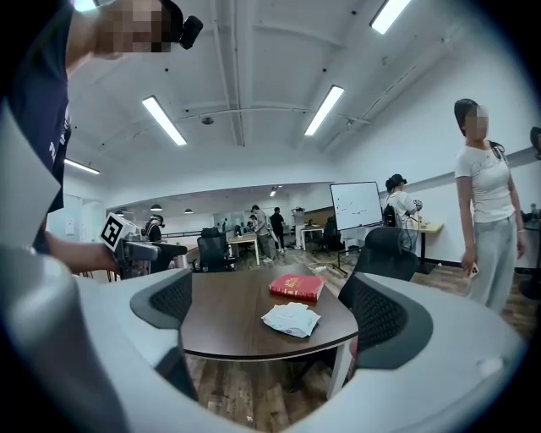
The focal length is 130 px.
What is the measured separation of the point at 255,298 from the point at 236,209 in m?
4.630

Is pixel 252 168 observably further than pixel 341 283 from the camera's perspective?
Yes

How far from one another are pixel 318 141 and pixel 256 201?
10.502ft

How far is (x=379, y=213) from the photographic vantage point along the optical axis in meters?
2.335

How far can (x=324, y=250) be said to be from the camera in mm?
3880

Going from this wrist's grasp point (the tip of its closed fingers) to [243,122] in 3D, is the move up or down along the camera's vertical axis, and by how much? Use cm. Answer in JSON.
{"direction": "up", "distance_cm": 214.8}

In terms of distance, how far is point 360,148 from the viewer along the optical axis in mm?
2644

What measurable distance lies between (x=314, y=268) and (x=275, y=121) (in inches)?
145.05

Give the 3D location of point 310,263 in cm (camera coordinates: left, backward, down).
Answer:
(-103.8, -303.1, 132.2)

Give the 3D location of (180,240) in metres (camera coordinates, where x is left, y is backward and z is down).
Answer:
(2.299, -2.847, 0.748)

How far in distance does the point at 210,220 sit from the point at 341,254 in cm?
473.1

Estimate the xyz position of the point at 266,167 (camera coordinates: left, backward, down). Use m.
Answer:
(0.091, -3.504, -1.267)

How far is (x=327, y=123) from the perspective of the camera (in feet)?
8.867

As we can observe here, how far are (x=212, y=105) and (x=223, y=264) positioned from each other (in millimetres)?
3256

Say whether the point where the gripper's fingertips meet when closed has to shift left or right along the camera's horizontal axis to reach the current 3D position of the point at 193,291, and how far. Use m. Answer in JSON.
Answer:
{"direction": "left", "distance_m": 0.504}

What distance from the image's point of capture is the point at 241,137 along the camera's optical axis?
124.44 inches

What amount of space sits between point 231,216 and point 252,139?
2959mm

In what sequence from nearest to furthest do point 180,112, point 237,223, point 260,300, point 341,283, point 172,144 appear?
point 260,300
point 341,283
point 180,112
point 172,144
point 237,223

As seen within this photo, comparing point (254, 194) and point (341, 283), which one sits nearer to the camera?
point (341, 283)

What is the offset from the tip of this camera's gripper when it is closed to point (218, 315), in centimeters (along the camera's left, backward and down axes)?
(23.3, -36.7, 43.4)

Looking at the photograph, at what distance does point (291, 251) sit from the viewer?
4.450 meters

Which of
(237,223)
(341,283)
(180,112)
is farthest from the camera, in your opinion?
(237,223)

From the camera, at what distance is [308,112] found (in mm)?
2024

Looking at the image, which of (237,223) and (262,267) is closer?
(262,267)

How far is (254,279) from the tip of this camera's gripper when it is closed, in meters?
0.892

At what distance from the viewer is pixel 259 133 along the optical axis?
323.3 cm

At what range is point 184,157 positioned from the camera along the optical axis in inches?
125.34
